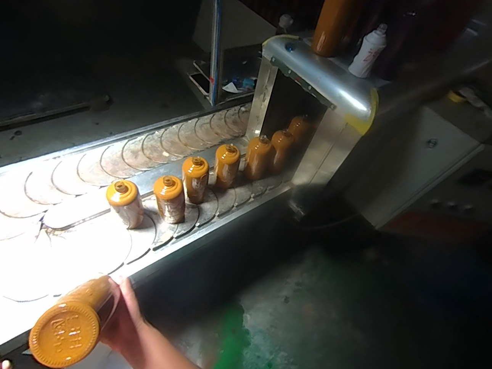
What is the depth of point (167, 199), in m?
0.751
